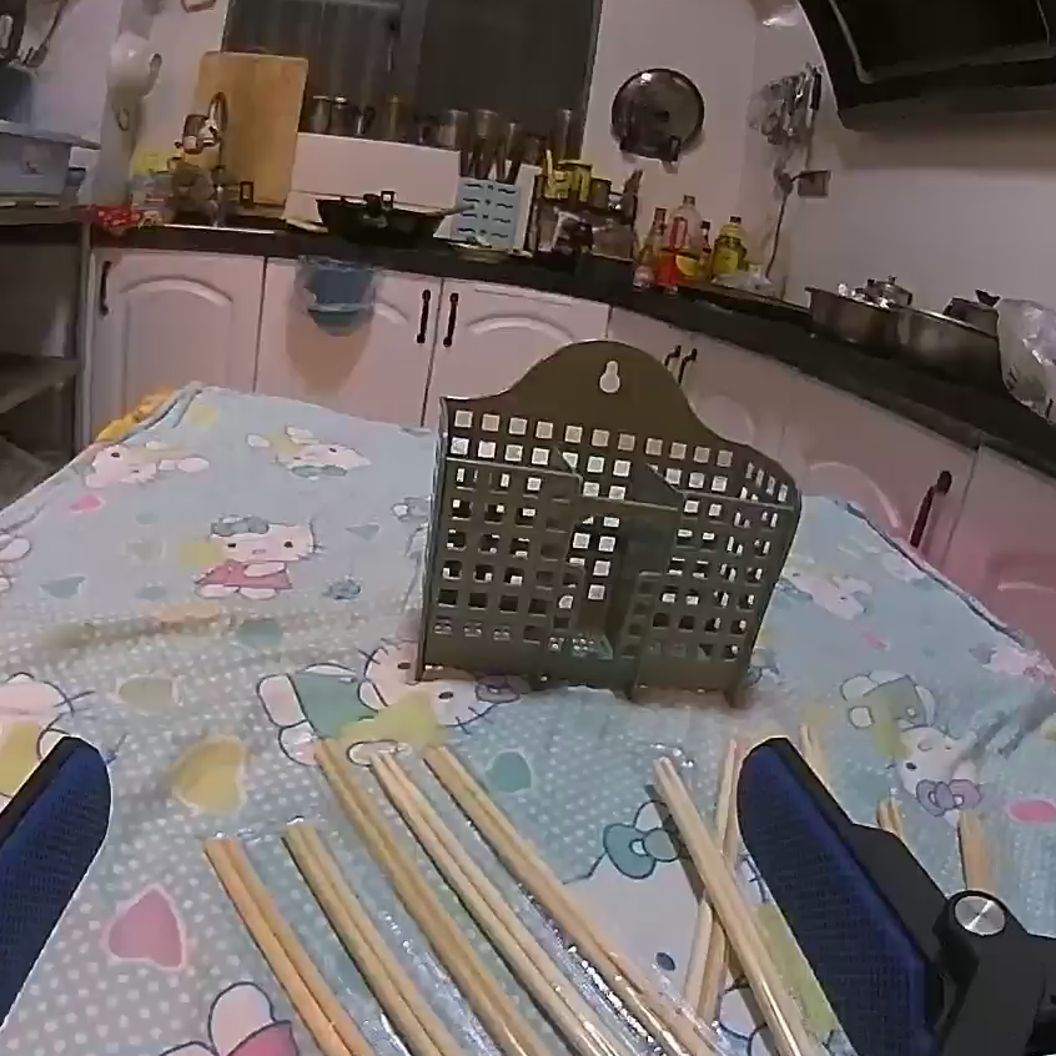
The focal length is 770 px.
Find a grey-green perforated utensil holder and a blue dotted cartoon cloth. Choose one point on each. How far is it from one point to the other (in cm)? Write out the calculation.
Grey-green perforated utensil holder: pixel (608, 541), depth ~ 36.1 cm
Blue dotted cartoon cloth: pixel (200, 603), depth ~ 39.7 cm
Gap across the image ~ 20.9 cm
Depth gap = 39.7 - 36.1 = 3.6 cm
Distance = sqrt(gap across the image**2 + depth gap**2) = sqrt(20.9**2 + 3.6**2) = 21.2 cm
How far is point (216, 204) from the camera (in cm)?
194.7
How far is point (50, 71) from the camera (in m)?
1.614
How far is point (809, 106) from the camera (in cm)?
171.7
